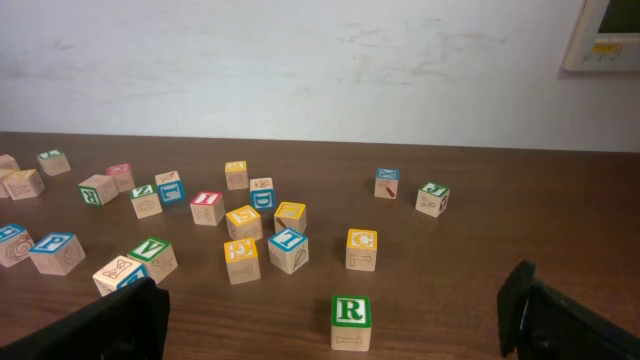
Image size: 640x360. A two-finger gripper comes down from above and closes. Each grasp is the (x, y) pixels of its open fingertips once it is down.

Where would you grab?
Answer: [[190, 212], [229, 216]]

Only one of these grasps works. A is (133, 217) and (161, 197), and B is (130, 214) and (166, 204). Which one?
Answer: B

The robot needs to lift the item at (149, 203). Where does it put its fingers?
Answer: [[130, 206], [166, 208]]

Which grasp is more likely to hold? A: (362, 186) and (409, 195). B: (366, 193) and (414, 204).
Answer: A

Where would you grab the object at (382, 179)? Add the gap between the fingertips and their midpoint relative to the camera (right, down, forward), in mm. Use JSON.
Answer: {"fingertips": [[368, 186], [405, 191]], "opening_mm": 52, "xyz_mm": [99, 14, 465]}

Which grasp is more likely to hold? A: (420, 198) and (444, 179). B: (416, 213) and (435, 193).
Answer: B

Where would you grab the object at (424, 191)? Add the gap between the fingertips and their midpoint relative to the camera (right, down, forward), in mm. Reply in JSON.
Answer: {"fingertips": [[413, 197], [451, 212]], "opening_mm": 52, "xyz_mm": [151, 35, 427]}

